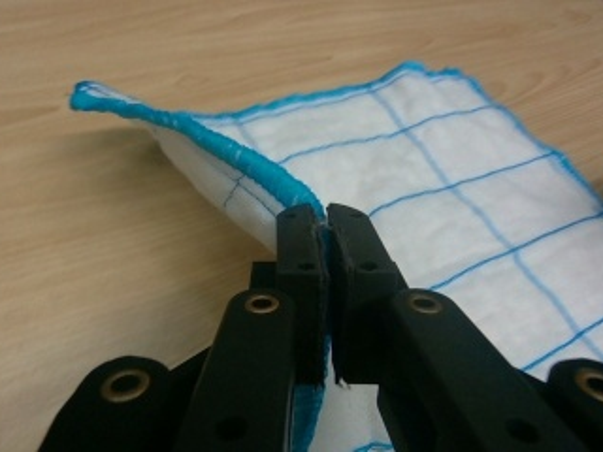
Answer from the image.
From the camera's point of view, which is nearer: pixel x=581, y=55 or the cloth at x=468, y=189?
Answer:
The cloth at x=468, y=189.
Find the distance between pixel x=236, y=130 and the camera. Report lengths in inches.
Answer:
About 8.6 inches.
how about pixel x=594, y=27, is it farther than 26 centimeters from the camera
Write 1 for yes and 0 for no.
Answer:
1
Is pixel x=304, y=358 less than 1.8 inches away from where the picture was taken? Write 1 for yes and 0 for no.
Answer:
0
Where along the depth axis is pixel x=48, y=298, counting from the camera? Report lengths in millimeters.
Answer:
About 147 millimeters.
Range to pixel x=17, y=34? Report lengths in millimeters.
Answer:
About 232 millimeters.
